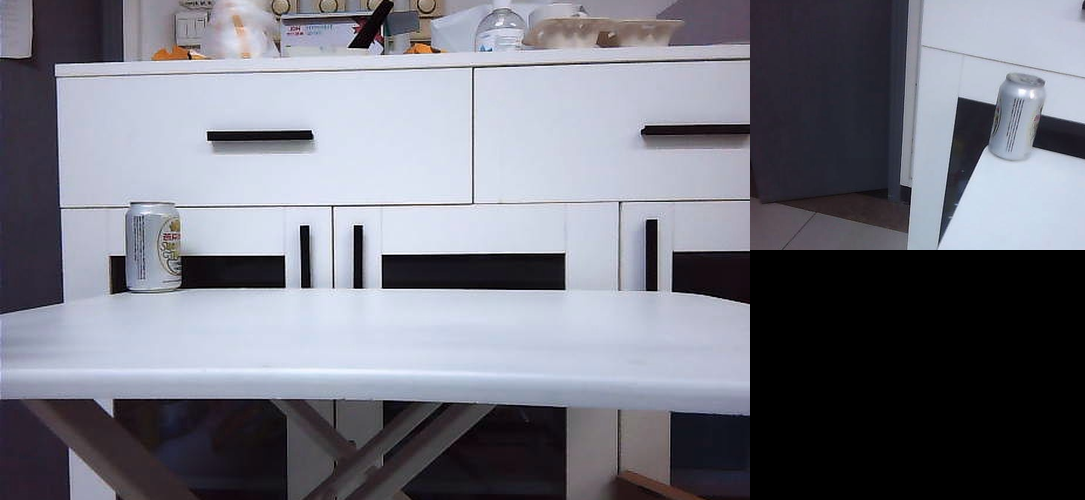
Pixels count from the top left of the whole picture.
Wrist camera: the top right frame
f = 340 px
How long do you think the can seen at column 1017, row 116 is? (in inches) 4.8 inches.
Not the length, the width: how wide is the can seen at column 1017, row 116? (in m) 0.063 metres, roughly.
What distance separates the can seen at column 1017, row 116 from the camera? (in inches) Estimated at 18.1 inches.
